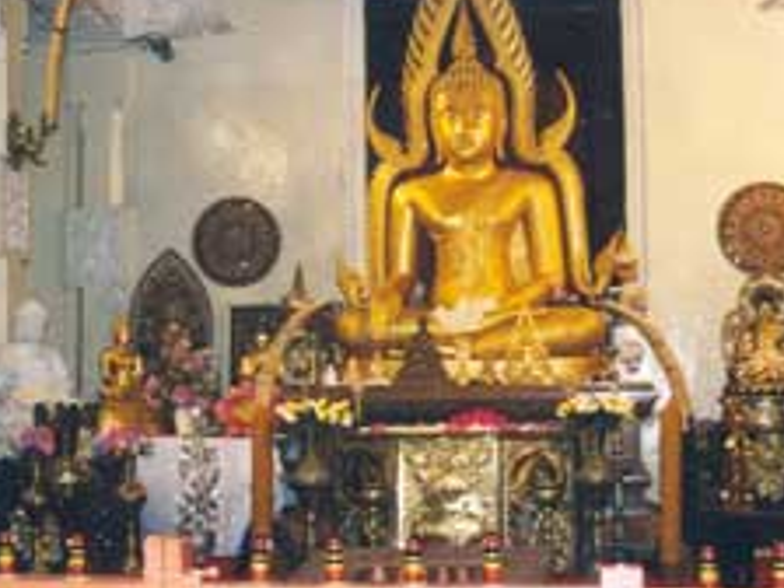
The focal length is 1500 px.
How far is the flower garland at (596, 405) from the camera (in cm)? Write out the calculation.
Edges: (558, 404), (635, 405)
Actual span ≈ 33.8 cm
Apparent span = √((635 − 558)² + (405 − 404)²) = 77 px
Depth = focal length × actual span / apparent span = 1500 × 33.8 / 77 = 658.4 cm
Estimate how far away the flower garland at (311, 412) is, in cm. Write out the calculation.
Edges: (275, 409), (354, 414)
Actual span ≈ 35.2 cm
Apparent span = √((354 − 275)² + (414 − 409)²) = 79 px
Depth = focal length × actual span / apparent span = 1500 × 35.2 / 79 = 668.4 cm
